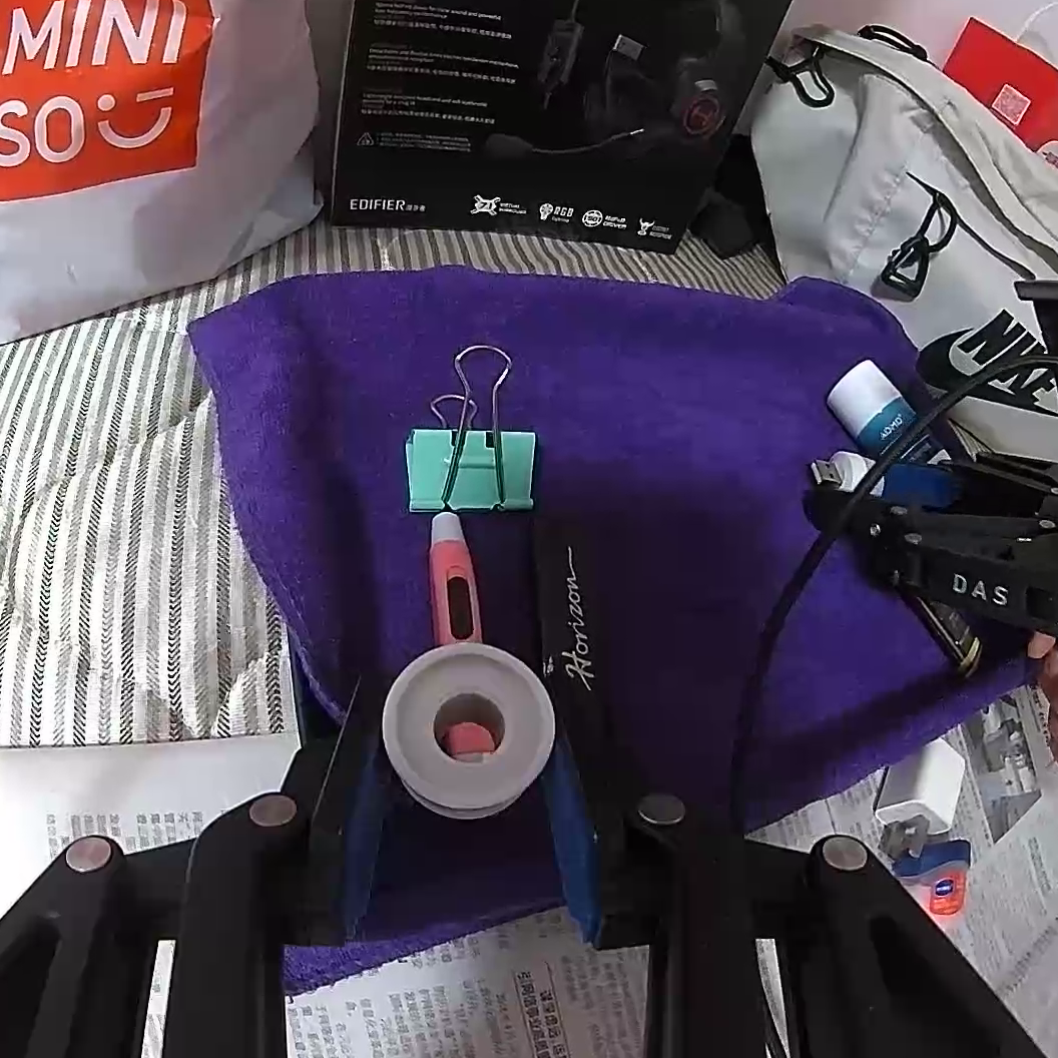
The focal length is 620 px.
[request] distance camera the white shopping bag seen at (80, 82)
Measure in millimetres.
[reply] 125 millimetres.
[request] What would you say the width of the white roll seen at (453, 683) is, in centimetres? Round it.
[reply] 3 centimetres.
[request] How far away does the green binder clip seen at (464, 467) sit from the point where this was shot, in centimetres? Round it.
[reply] 20 centimetres.
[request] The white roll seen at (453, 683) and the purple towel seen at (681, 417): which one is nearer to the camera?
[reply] The white roll.
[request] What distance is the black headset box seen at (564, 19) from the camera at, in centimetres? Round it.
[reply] 20 centimetres.
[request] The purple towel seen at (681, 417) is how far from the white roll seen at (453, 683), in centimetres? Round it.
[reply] 19 centimetres.
